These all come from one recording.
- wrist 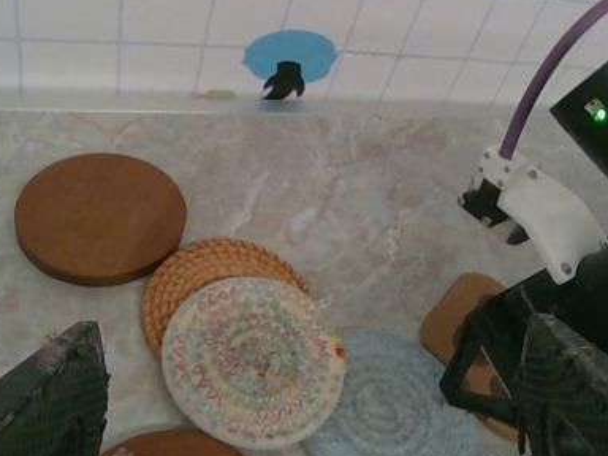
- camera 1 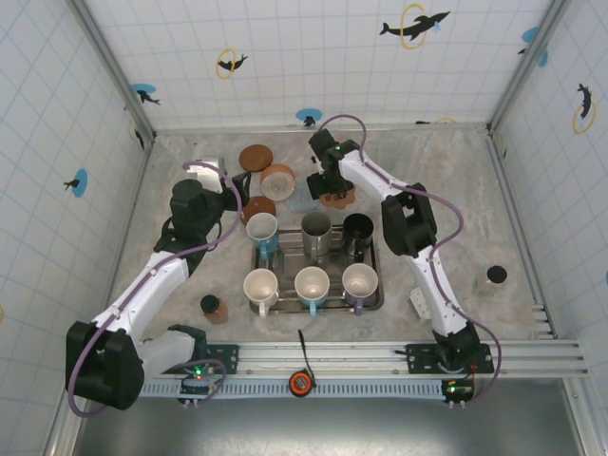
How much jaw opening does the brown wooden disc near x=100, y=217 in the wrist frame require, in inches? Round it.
Around 4 in, I'd say.
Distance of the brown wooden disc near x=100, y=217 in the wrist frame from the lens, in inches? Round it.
That's 16 in.
